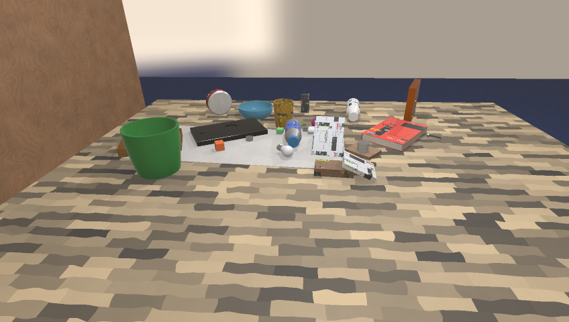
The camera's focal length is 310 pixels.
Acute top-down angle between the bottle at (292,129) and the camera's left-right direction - 90°
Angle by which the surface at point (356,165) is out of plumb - 67°
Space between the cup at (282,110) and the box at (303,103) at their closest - 0.108 meters
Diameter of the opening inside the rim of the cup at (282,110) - 0.056 meters
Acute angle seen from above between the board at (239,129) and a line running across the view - 24°
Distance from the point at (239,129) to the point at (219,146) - 0.124 meters
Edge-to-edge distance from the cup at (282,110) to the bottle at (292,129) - 0.037 meters
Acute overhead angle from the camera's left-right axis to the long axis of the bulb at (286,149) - 50°
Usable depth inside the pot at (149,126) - 0.105 meters
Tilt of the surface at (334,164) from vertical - 90°
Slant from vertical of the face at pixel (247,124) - 90°
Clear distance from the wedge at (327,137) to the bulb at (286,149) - 0.049 meters
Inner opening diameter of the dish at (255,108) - 0.115 meters
